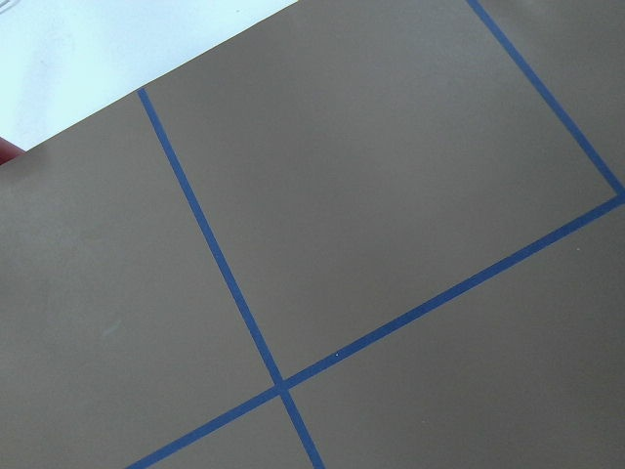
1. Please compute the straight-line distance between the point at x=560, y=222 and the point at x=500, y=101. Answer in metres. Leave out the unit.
0.144
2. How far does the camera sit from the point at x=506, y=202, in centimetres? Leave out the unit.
46.7
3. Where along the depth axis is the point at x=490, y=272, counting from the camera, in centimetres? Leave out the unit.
45.5
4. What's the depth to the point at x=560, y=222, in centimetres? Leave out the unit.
45.5
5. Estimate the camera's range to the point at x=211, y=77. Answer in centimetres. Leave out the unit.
54.7
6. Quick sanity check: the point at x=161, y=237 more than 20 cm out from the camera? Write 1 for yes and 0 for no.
1
